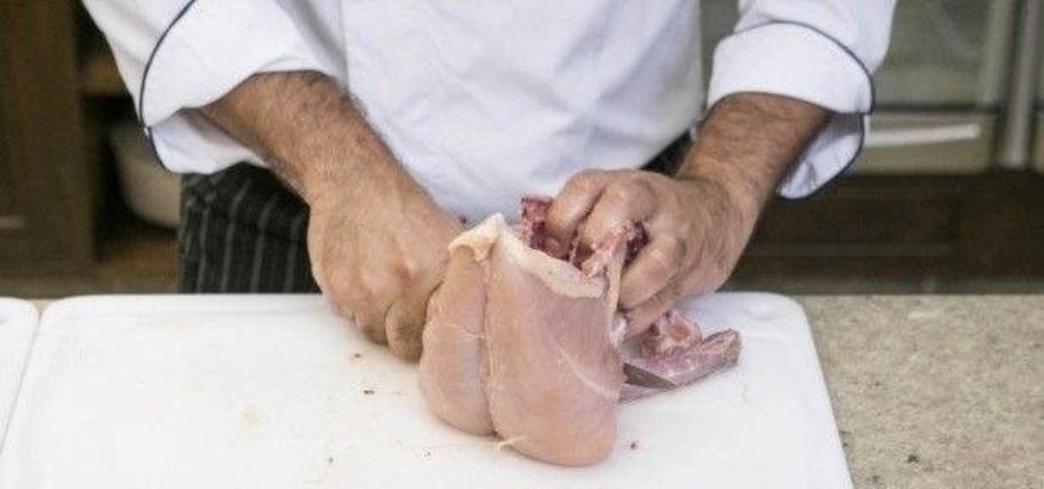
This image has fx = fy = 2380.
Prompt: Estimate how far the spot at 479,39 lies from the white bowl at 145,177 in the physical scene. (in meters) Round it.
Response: 1.0 m

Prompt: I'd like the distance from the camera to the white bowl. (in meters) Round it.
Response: 2.3 m

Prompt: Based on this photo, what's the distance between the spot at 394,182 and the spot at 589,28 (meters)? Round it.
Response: 0.2 m

